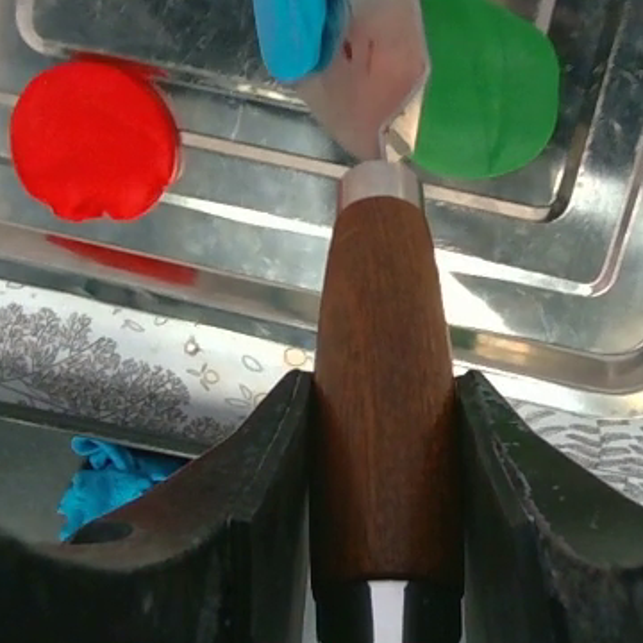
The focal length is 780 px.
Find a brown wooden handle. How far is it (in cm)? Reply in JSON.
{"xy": [384, 511], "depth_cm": 11.1}
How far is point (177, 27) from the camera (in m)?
0.264
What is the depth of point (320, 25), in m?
0.213
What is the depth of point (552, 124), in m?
0.254
